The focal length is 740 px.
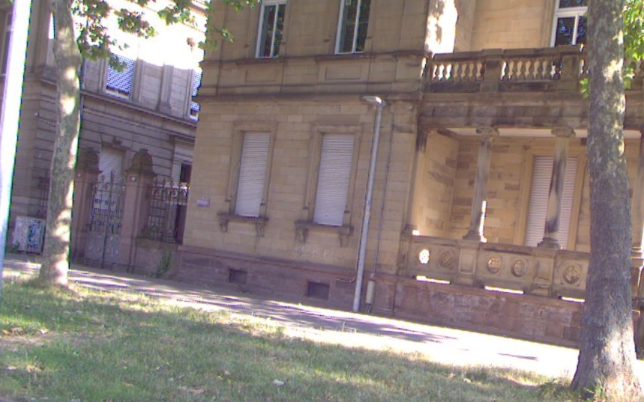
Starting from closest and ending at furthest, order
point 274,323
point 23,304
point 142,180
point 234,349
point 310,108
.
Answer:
point 234,349
point 23,304
point 274,323
point 310,108
point 142,180

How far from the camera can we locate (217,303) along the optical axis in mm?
15116

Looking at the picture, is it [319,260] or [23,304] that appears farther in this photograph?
[319,260]

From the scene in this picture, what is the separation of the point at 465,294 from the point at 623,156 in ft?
24.0

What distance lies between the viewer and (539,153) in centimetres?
1613

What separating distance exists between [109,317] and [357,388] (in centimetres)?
521

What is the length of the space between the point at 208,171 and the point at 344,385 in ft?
43.3

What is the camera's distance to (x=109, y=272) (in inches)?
854

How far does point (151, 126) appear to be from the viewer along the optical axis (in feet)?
92.7

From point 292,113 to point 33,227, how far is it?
10367 millimetres

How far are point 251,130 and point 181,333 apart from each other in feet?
32.1

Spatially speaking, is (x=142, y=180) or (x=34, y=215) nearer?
(x=142, y=180)

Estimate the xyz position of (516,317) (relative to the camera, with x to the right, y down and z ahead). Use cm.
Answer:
(378, 217, 1390)

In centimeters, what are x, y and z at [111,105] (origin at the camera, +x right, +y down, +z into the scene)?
(-706, -307, 2694)

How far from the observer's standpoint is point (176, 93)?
96.0 ft

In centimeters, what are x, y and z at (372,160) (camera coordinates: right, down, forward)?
(115, -85, 1649)

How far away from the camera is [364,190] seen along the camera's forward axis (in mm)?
16587

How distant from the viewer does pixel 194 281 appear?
1969cm

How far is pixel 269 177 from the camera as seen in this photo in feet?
60.5

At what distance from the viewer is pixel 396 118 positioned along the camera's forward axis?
16.3 meters

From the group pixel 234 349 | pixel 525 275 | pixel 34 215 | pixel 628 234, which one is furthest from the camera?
pixel 34 215

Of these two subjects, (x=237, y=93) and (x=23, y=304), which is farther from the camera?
(x=237, y=93)

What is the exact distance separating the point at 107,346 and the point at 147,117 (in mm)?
20733
